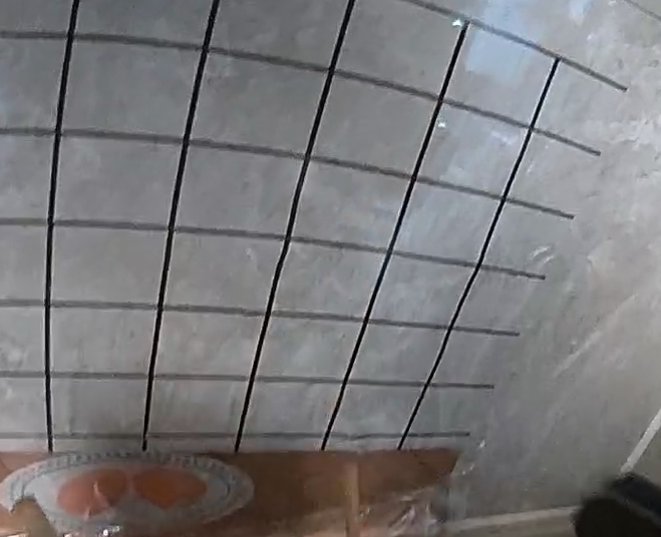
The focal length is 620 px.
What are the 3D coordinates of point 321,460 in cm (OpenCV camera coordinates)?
(-0.4, 8.8, 27.5)

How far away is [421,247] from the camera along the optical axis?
0.776 feet

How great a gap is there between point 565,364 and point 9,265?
255 mm

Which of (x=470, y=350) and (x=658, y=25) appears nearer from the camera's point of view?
(x=658, y=25)

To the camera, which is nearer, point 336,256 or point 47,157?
point 47,157

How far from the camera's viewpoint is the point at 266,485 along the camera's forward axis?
0.272 meters

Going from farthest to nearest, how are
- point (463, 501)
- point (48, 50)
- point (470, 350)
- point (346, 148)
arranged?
point (463, 501), point (470, 350), point (346, 148), point (48, 50)

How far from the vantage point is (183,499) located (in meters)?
0.261

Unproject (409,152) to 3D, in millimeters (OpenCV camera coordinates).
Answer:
(28, -42, 216)

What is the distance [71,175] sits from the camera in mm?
183

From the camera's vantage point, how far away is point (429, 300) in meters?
0.250

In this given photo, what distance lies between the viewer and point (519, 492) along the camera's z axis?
34.0 centimetres

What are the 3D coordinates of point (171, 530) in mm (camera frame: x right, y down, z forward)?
(-77, 123, 269)

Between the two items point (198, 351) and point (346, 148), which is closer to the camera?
point (346, 148)

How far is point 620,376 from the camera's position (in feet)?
1.034

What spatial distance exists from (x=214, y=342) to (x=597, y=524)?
0.487 feet

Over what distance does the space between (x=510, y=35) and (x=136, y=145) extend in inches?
5.17

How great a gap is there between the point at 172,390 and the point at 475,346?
5.23 inches

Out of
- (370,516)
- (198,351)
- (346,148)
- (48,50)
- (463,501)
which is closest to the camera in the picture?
(48,50)

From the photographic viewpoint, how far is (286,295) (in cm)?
22.9

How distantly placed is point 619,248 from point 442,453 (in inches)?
5.31

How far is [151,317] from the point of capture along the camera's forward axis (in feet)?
0.707

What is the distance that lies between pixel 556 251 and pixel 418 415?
99mm
